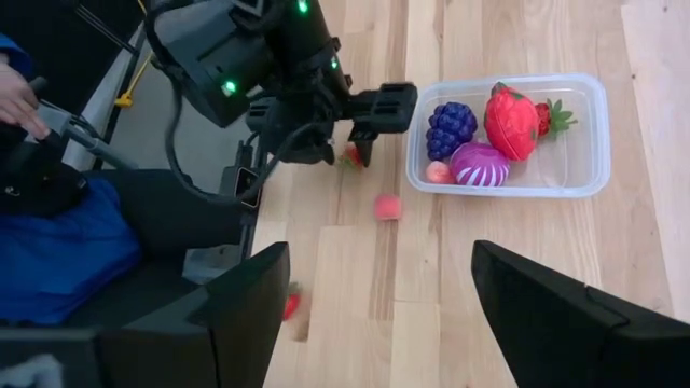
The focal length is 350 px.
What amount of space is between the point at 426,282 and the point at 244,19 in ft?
0.944

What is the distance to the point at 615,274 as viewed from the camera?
307mm

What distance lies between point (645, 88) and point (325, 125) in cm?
32.3

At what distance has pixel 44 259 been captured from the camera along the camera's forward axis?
68.4 centimetres

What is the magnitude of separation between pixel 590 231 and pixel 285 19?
327 mm

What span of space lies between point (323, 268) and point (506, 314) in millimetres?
327

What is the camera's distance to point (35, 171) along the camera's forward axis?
67.5 centimetres

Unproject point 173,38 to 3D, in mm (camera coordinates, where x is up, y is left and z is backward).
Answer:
(102, 112, -224)

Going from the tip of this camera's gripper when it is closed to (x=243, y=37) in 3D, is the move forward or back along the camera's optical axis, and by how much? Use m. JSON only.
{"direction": "forward", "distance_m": 0.134}

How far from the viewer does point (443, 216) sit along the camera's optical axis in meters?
0.374

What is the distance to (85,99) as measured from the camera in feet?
6.639

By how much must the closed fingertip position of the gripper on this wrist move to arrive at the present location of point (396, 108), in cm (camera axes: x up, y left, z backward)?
(9.6, -3.4, -19.9)

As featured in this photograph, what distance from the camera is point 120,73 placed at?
81.50 inches

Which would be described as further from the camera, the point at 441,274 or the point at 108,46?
the point at 108,46

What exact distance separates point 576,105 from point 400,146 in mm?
188

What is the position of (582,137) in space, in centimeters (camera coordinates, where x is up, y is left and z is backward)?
(5.9, -23.9, -34.9)

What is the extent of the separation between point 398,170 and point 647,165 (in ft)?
0.779

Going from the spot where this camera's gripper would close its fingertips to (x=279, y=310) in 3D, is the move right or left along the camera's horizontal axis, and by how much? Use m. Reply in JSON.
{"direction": "left", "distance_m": 0.029}

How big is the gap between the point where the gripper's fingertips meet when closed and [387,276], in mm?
277

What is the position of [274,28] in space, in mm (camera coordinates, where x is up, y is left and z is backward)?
(125, 54, -259)

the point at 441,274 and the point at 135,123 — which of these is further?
the point at 135,123

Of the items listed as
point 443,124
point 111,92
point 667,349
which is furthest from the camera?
point 111,92

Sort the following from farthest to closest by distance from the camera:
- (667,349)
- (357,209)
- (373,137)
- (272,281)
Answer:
(357,209) → (373,137) → (272,281) → (667,349)

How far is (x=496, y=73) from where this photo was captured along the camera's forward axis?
0.402m

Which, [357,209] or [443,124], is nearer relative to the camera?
[443,124]

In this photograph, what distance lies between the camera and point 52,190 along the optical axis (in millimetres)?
708

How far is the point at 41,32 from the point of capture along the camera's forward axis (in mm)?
1781
